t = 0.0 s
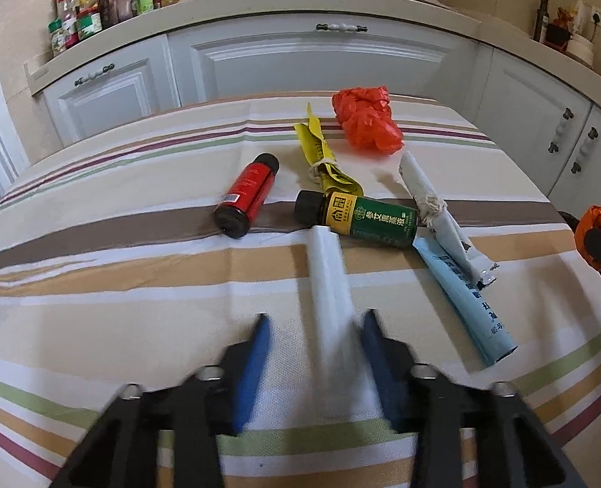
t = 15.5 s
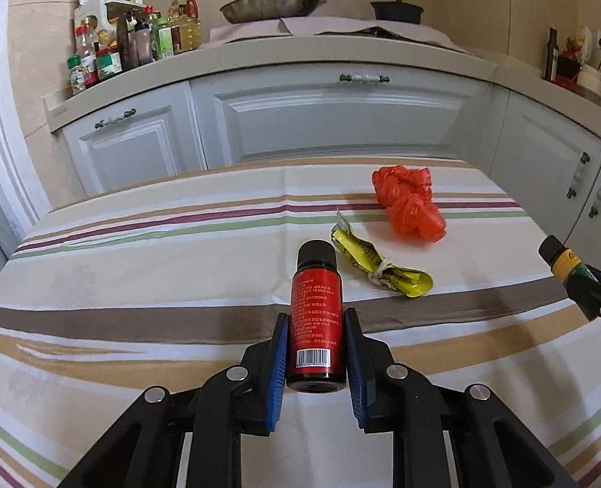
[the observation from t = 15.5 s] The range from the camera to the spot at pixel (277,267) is 21.4 centimetres.
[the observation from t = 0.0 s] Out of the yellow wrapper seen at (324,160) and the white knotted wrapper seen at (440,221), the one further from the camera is the yellow wrapper.
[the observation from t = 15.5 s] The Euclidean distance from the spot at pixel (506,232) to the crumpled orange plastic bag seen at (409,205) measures 12.8 centimetres.
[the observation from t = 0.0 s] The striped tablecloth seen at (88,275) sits 14.5 centimetres from the camera.
